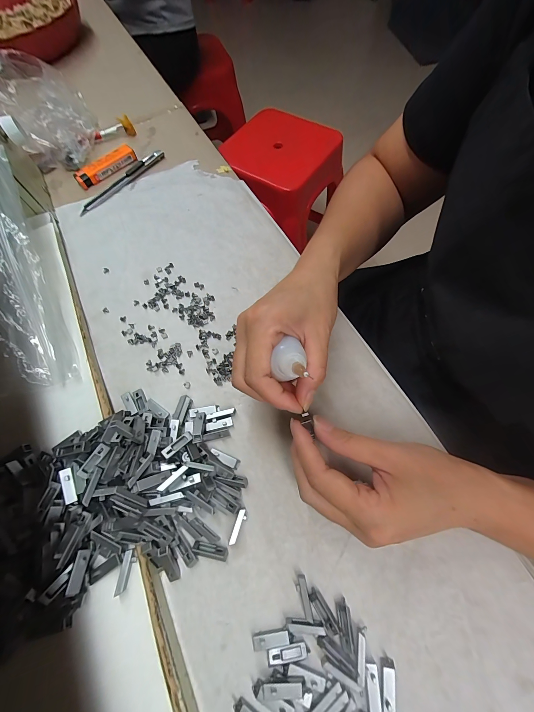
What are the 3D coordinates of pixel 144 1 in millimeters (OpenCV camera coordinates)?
(-298, -866, 684)

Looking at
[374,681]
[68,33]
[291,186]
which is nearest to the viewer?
[374,681]

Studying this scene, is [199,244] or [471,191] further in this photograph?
[199,244]

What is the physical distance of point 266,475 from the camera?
218mm

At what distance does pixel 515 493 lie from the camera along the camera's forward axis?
6.35 inches

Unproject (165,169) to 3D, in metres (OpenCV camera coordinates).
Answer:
(-0.130, -0.238, 0.357)

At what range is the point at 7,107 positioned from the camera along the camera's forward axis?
33.0 centimetres

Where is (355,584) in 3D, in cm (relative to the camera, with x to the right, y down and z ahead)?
(6.0, 15.4, 18.9)

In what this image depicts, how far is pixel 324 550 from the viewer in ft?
0.647

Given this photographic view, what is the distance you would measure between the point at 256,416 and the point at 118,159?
0.376 metres

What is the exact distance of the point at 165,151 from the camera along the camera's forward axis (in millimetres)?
375

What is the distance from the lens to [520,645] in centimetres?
17.3

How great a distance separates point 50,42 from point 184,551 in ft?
2.326

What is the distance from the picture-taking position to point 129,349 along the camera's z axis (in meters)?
0.265

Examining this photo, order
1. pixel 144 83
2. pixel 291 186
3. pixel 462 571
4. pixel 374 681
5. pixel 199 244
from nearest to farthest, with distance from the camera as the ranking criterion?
pixel 374 681 < pixel 462 571 < pixel 199 244 < pixel 144 83 < pixel 291 186

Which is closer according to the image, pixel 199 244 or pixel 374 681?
pixel 374 681

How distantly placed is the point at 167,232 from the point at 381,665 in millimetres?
406

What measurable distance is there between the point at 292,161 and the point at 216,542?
2.739ft

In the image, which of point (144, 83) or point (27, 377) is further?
point (144, 83)

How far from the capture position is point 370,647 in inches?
6.94

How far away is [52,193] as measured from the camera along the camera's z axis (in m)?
0.362

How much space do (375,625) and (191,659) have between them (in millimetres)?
119

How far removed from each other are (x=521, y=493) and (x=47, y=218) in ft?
1.568
